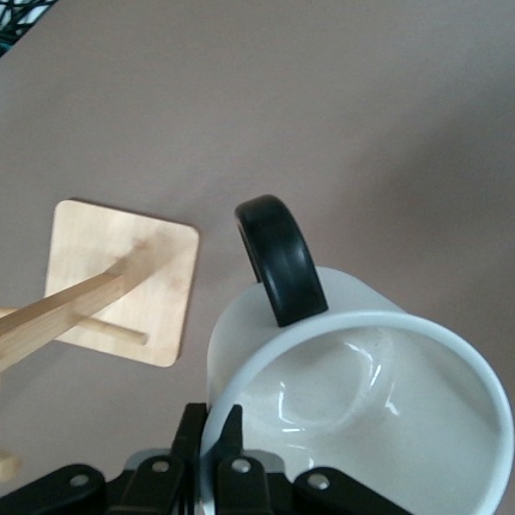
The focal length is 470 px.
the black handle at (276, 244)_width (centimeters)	1.6
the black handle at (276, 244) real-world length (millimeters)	37
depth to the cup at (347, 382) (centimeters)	20.7
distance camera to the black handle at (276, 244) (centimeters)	12.9
